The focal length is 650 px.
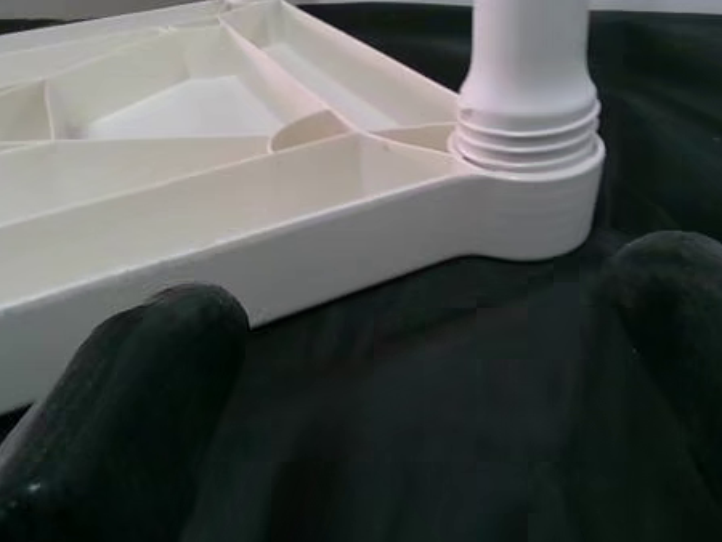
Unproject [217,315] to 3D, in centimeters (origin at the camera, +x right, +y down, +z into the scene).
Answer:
(-1.9, 0.6, 9.0)

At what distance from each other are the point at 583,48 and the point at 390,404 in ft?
0.376

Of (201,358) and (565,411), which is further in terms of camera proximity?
(565,411)

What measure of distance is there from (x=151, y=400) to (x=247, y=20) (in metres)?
0.413

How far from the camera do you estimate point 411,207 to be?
0.644ft

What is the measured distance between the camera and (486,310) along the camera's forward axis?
197 millimetres

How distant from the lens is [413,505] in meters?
0.136

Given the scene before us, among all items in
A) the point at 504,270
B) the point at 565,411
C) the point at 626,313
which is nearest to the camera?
the point at 626,313

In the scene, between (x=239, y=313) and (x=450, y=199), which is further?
(x=450, y=199)

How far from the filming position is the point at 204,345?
85 mm

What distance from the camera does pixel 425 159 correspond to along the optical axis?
8.45 inches

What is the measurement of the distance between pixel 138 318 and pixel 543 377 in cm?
11.5

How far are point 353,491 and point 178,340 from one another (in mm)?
74

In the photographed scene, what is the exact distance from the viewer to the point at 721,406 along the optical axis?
0.237 feet

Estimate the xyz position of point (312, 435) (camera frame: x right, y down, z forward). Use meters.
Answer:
(-0.011, 0.038, 0.154)

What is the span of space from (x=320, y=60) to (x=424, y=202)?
227 millimetres

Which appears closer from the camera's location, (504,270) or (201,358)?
(201,358)

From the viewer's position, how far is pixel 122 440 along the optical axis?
0.067m

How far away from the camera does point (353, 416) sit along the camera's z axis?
6.28 inches

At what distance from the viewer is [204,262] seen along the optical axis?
172 mm

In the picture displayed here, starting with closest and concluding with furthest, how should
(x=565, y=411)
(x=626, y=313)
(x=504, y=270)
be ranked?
(x=626, y=313), (x=565, y=411), (x=504, y=270)

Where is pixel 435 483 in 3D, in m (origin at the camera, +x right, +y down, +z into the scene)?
(0.016, 0.044, 0.140)

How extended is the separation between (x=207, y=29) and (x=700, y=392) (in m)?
0.394
